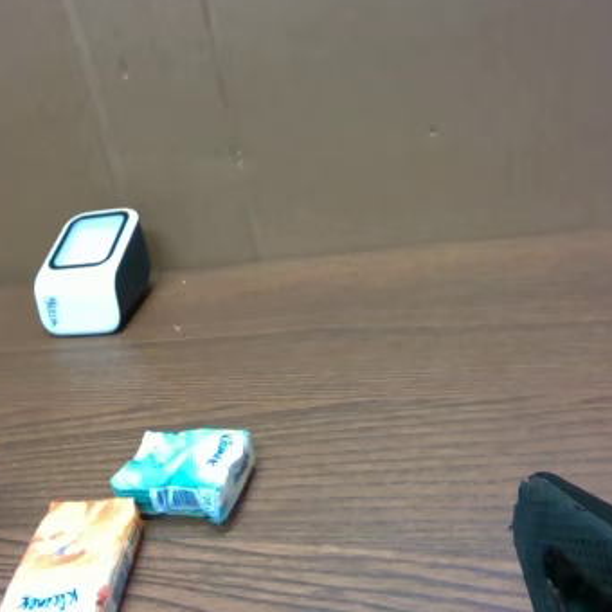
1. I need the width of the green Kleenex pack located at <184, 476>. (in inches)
about 1.9in
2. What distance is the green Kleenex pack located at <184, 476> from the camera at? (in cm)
about 32.6cm
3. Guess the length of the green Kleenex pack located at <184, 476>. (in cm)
about 7.5cm
